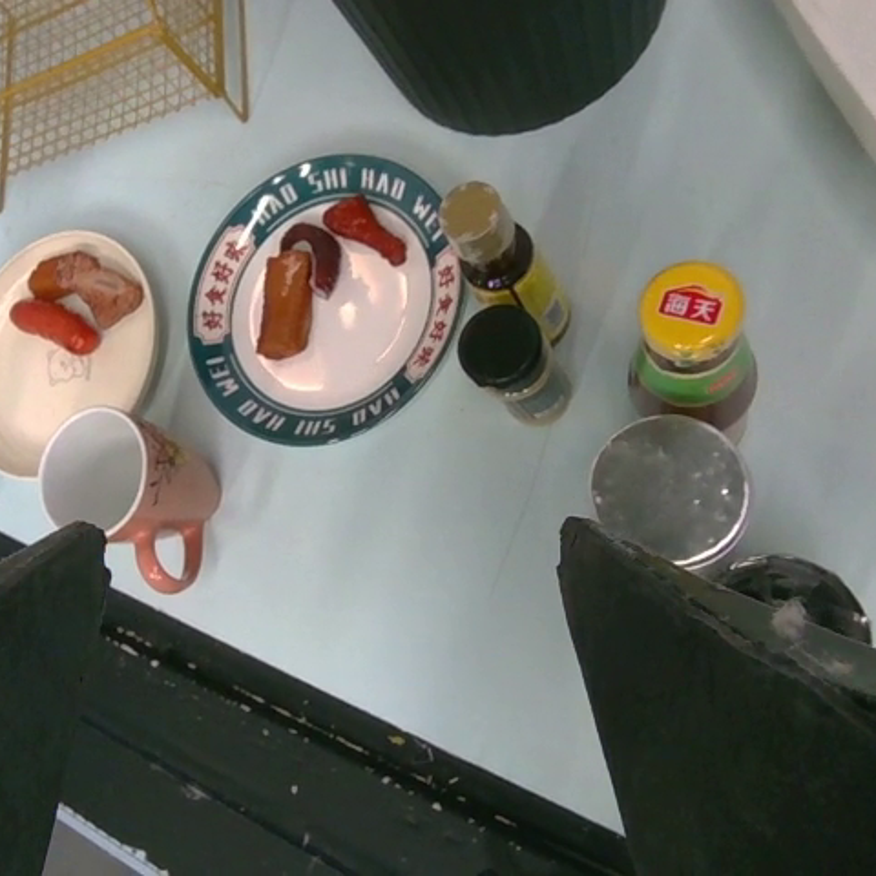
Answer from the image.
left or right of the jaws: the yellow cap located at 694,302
right
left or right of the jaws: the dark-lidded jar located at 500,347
right
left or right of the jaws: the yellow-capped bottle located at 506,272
right
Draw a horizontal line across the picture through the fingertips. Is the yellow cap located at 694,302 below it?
no
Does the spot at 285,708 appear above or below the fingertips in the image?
below
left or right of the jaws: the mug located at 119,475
left
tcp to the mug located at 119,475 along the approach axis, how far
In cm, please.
21.6
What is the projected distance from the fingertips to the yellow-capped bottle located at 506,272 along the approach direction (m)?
0.218
